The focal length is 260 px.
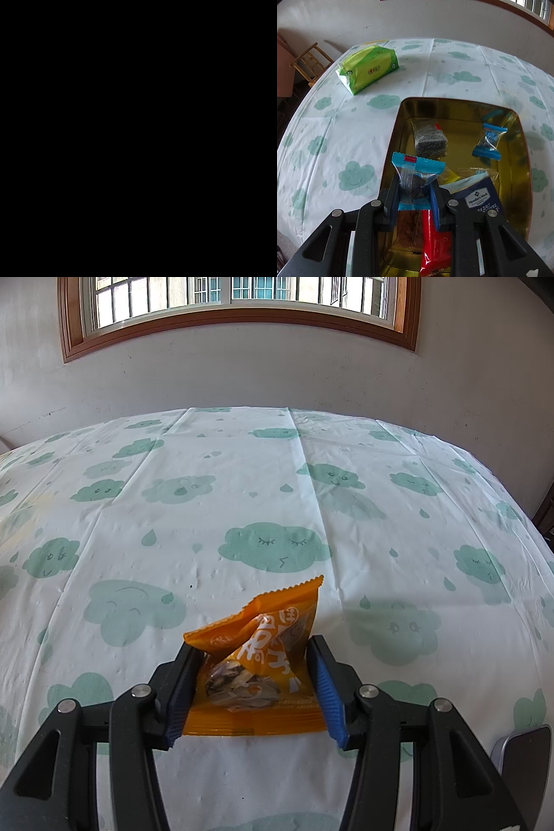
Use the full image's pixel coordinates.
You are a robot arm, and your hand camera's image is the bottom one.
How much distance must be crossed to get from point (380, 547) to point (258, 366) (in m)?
0.997

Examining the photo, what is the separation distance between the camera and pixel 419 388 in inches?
33.64

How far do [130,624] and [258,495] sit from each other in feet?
0.458

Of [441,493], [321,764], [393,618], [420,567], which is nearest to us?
[321,764]

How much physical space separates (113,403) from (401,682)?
4.387ft

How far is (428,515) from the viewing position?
21.8cm

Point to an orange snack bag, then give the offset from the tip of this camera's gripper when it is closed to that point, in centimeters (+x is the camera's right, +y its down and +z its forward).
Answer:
[263,661], offset (0.6, -0.6, -3.6)

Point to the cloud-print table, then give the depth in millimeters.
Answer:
(258,490), 218 millimeters

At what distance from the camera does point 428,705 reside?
10.4 centimetres

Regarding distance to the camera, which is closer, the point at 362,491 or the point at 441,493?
the point at 362,491

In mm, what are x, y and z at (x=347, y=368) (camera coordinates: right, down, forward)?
(300, -749, 833)

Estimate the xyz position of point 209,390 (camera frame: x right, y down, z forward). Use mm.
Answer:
(-254, -679, 899)

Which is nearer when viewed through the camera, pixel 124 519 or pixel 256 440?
pixel 124 519

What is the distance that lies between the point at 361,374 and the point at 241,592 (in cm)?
109.9

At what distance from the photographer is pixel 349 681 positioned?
7.9 cm

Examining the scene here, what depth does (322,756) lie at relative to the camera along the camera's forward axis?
0.289ft

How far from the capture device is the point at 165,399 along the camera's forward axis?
2.963ft

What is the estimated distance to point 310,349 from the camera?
2.585 feet

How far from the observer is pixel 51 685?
0.292 ft
